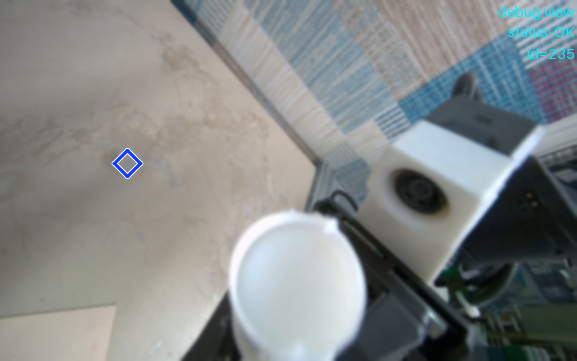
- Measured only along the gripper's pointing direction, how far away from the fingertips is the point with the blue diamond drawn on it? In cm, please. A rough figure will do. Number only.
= 20
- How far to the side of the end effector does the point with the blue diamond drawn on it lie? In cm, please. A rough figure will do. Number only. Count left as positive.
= 20
